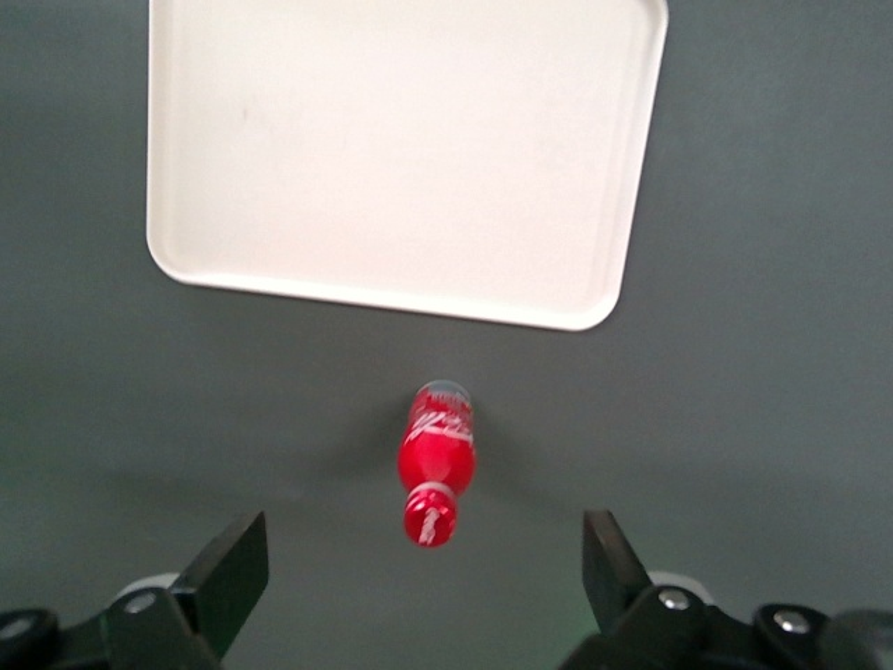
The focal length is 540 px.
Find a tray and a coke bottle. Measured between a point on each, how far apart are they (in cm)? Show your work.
Tray: pixel (614, 286), depth ≈ 43.9 cm
Coke bottle: pixel (434, 462), depth ≈ 32.5 cm
Difference across the image ≈ 18.4 cm
Depth difference = 43.9 − 32.5 = 11.4 cm
Distance = √(difference across the image² + depth difference²) = √(18.4² + 11.4²) = 21.6 cm
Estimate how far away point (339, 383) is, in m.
0.457
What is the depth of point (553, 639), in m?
0.507
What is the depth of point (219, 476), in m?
0.472
